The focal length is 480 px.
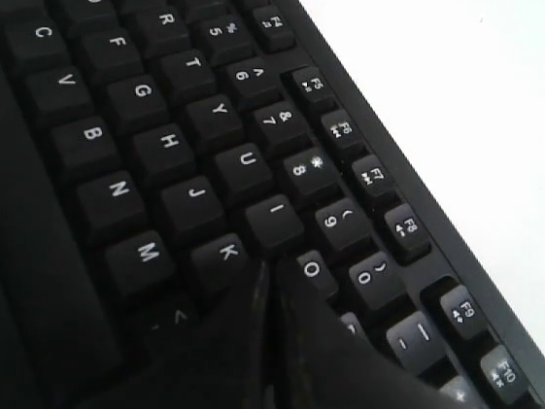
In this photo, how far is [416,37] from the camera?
23.1 centimetres

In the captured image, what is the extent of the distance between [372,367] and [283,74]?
118 millimetres

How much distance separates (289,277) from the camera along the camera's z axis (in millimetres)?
104

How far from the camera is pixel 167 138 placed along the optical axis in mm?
140

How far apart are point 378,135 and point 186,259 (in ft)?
0.262

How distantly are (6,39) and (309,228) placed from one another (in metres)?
0.105

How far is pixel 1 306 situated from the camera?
0.112 m

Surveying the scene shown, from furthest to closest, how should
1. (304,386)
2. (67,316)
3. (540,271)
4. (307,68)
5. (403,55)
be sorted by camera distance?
(403,55) > (540,271) > (307,68) > (67,316) > (304,386)

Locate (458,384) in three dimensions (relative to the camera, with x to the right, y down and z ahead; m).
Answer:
(0.050, 0.049, 0.134)

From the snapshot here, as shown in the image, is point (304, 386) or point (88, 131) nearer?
point (304, 386)

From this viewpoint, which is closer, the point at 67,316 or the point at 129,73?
the point at 67,316

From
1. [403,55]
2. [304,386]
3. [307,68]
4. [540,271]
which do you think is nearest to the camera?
[304,386]

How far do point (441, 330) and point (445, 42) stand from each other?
15.3 centimetres

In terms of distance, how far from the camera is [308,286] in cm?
10.1

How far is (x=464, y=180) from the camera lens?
20.1 centimetres

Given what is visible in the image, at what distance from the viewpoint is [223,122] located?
147 mm

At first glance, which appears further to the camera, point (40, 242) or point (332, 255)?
point (332, 255)

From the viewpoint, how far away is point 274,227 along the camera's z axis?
137mm

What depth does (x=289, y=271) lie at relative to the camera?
0.108 meters

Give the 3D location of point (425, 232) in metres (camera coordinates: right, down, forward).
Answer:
(0.047, 0.009, 0.151)

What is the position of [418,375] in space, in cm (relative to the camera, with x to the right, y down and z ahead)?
(3.9, 4.6, 13.2)

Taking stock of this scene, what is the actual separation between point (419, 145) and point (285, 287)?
12.6cm

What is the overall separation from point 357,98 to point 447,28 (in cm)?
10.4
